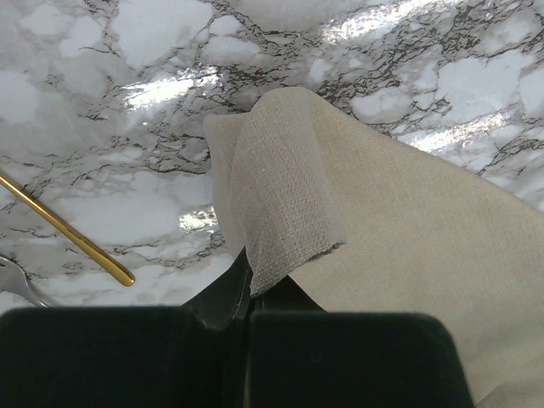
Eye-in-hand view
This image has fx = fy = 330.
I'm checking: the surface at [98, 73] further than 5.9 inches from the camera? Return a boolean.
True
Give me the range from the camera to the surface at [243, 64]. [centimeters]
It's about 20.1 centimeters away.
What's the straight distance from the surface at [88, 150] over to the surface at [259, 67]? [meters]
Just about 0.121 meters.
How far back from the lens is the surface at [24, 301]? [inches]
I'd say 9.7 inches.
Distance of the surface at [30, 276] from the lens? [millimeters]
Approximately 241 millimeters.
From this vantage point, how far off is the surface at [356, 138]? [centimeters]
The camera is 21.8 centimeters from the surface at [356, 138].
